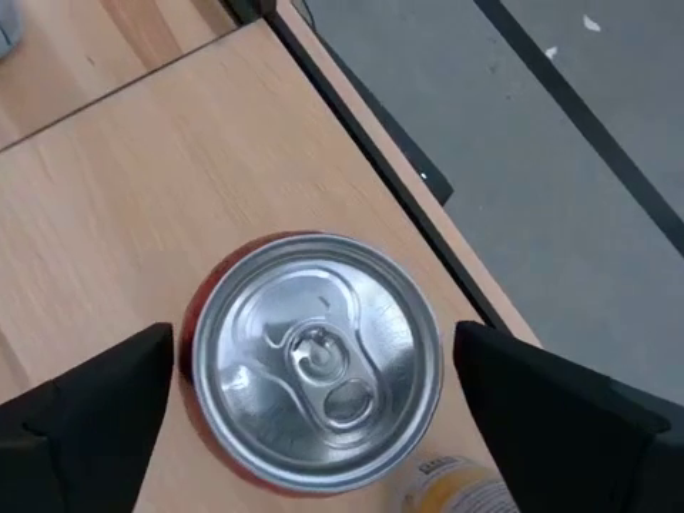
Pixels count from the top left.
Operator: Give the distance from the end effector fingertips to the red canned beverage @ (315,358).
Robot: 0.009 m
